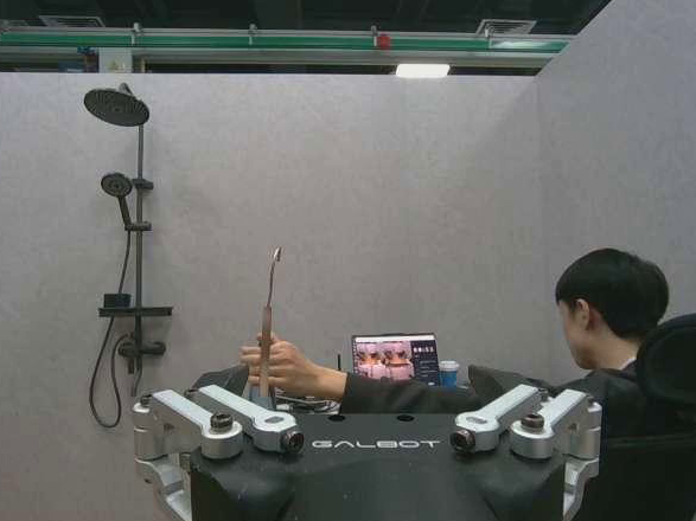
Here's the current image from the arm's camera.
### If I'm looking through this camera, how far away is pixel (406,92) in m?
2.18 m

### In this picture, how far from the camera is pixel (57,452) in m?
1.93 m

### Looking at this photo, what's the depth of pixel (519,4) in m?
4.21 m

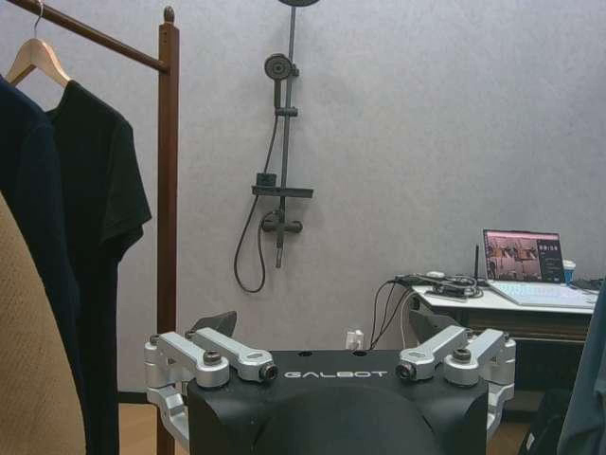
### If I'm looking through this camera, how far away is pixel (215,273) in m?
1.84 m

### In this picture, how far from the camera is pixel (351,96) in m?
1.76 m

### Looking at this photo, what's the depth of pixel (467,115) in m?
1.77 m

